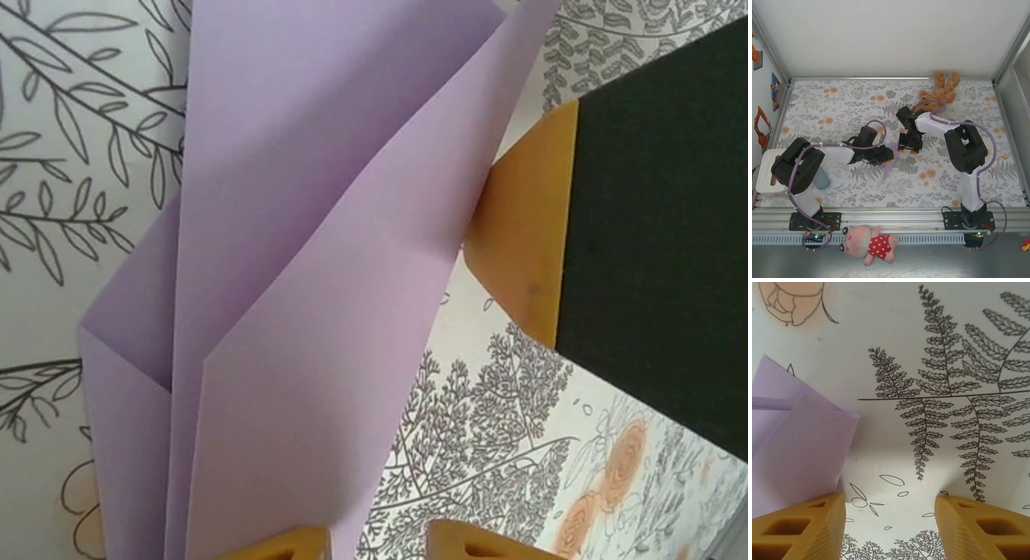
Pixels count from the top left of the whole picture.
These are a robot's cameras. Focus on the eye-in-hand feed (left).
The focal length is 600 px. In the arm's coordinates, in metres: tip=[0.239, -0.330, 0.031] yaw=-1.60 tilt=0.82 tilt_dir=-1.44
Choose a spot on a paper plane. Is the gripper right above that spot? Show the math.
Paper plane: at (311, 221)
Going straight down, the gripper lands at: (326, 518)
Error right in the picture ≈ 0.006 m (measured parallel to the ground, though from here the point appears left of the landing spot)
Error up in the picture ≈ 0.049 m
Picture right, in the arm's axes = (cos(yaw), sin(yaw)) = (cos(-1.60), sin(-1.60)) = (-0.029, -1.000)
Picture up, in the arm's axes = (-sin(yaw), cos(yaw)) = (1.000, -0.029)
Move = error right × picture right + error up × picture up = 0.006 × (-0.029, -1.000) + 0.049 × (1.000, -0.029) = (0.049, -0.007) m
Target = tip + move = (0.239, -0.330) + (0.049, -0.007) = (0.288, -0.337) m
Distance to move = √(0.049² + (-0.007)²) = 0.049 m
Lined up (within 0.02 m)? 0.049 ≥ 0.02, so no
